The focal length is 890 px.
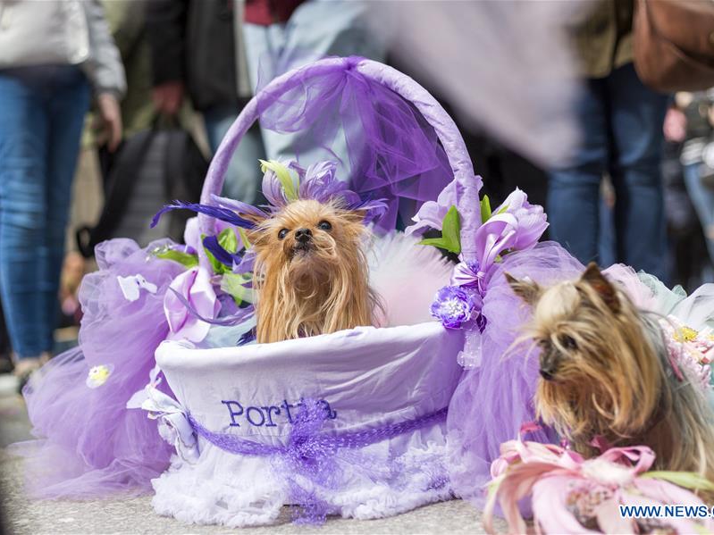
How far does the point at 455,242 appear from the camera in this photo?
2.47 metres

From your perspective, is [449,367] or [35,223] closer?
[449,367]

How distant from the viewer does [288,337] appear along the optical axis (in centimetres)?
242

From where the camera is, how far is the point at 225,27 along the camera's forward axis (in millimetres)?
3987

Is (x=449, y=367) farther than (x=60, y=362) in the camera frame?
No

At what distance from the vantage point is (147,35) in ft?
14.2

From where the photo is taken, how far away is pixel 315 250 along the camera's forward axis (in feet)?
7.89

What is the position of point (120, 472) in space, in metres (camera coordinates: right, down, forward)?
(-0.69, 0.60, 2.62)

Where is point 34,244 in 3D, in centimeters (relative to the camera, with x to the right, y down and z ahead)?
(-134, -10, 371)

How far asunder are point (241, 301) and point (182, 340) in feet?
1.17

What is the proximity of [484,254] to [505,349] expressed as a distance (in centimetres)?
33

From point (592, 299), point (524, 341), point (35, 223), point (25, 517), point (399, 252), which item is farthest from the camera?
point (35, 223)

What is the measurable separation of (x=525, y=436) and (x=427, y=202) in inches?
29.7

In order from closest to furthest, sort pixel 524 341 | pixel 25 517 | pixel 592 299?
pixel 592 299, pixel 524 341, pixel 25 517

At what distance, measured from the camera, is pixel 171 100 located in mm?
4290

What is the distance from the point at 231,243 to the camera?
2.91 meters

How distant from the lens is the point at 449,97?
11.6 feet

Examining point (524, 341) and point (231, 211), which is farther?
point (231, 211)

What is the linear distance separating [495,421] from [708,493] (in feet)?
1.71

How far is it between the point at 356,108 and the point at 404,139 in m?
0.18

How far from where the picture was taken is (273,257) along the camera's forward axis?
2455 mm

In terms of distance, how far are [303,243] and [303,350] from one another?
35 centimetres

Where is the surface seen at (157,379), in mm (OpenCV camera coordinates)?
(-579, 325, 2598)
